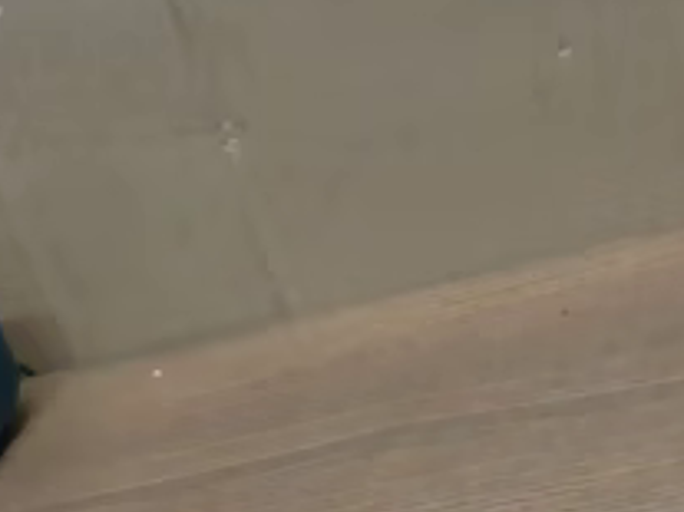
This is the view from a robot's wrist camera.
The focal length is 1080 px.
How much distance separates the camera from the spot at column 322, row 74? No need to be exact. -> Approximately 60 cm.
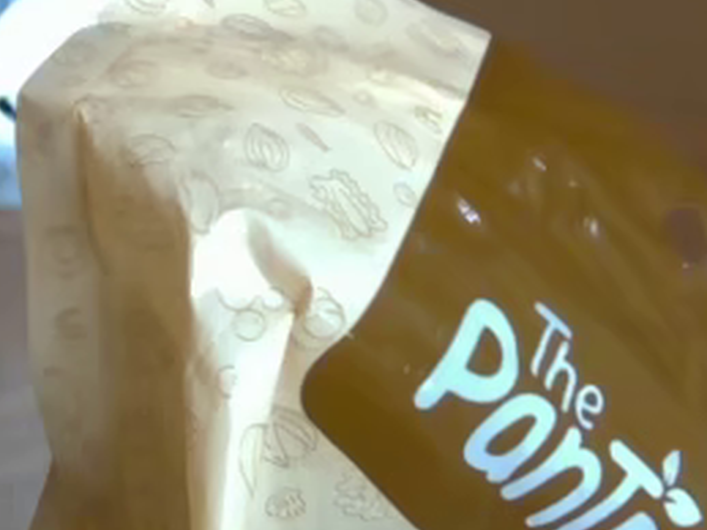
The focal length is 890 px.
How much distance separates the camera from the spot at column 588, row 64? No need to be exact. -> Approximately 79 cm.
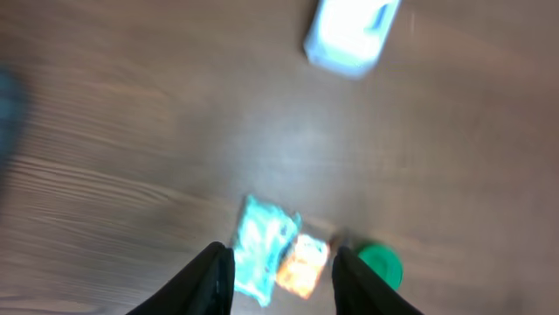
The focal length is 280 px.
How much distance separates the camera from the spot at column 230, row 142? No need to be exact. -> Approximately 39 cm.
